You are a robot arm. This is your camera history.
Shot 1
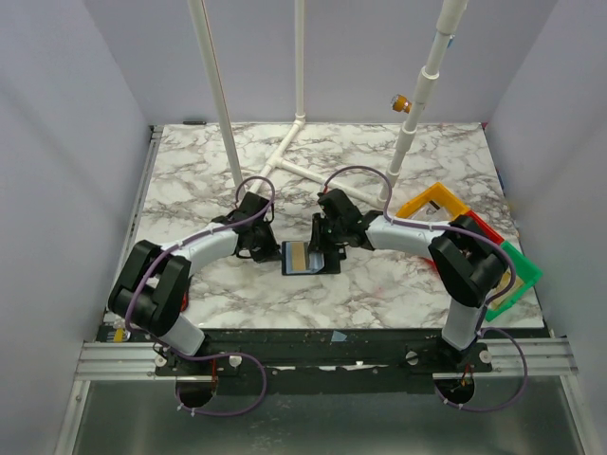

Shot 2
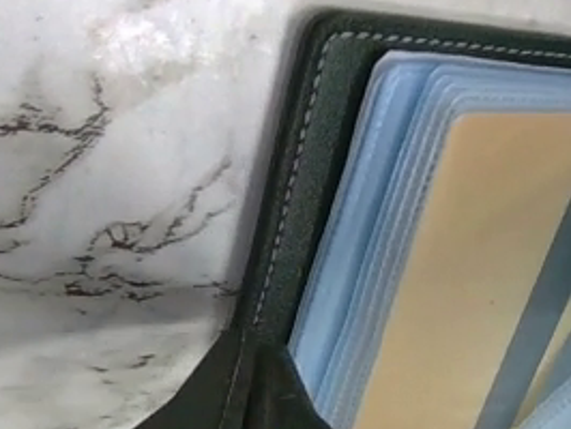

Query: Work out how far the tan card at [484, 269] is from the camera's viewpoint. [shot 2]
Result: 172 millimeters
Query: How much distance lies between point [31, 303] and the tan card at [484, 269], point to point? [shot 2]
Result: 89 millimeters
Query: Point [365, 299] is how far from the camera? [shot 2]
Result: 163 millimeters
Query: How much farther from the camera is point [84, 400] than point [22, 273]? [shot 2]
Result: 21 millimeters
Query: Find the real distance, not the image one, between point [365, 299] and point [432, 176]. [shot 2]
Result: 28 millimeters
